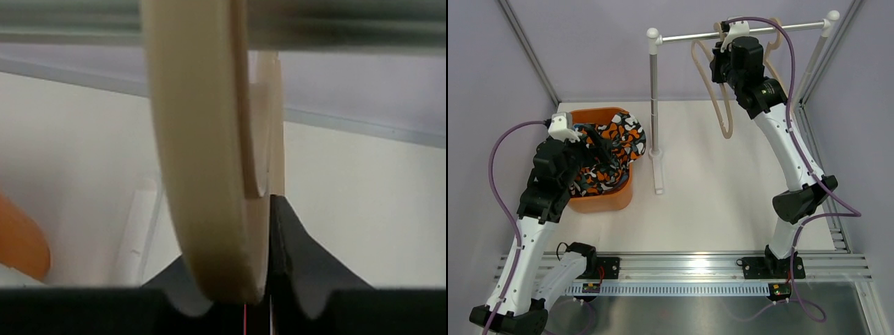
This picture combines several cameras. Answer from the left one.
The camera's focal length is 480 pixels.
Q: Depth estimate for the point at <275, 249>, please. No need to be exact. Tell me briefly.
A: From the lens, the point at <275, 249> is about 10 cm away.
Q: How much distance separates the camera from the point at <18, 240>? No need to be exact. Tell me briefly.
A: Seen from the camera, the point at <18, 240> lies at a depth of 51 cm.
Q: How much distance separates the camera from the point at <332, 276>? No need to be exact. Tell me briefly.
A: From the lens, the point at <332, 276> is about 8 cm away.
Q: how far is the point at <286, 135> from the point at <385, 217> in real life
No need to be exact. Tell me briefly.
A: The estimated distance from the point at <286, 135> to the point at <385, 217> is 17 cm.
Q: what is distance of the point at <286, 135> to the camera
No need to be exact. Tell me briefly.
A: The depth of the point at <286, 135> is 64 cm.
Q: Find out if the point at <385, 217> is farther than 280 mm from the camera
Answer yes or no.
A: yes
